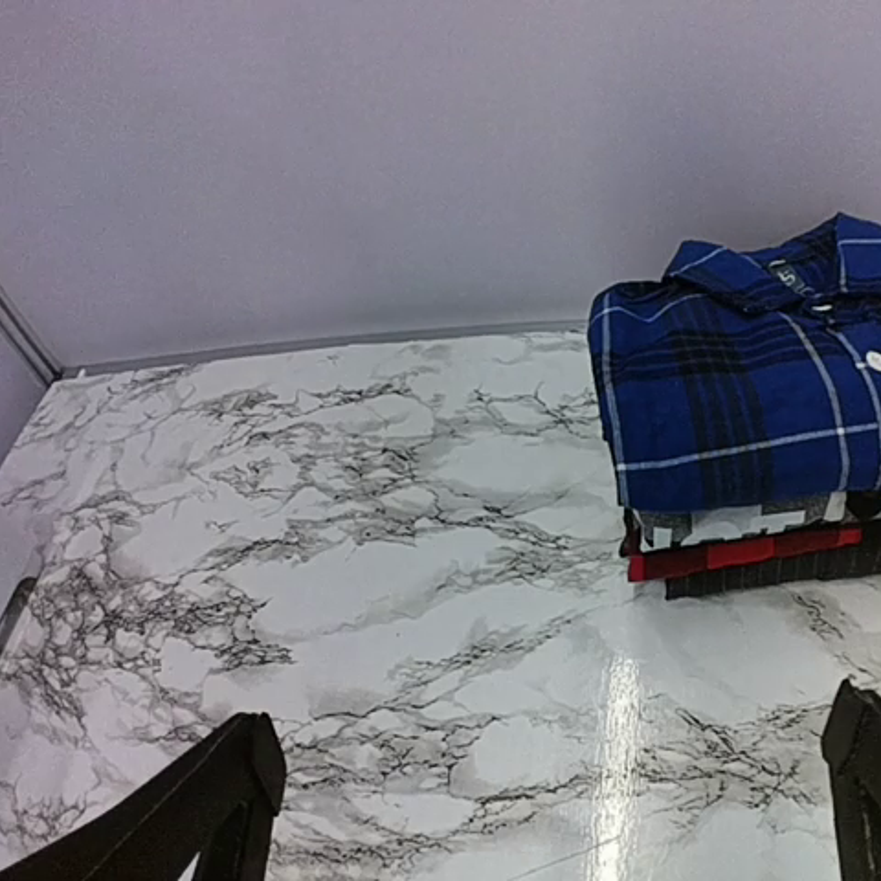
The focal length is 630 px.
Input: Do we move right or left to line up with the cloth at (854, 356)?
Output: Right.
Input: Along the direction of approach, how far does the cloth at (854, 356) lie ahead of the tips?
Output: About 21.3 centimetres.
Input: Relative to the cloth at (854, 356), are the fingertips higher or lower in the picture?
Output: Lower.
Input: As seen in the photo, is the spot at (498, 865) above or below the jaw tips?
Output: Below.
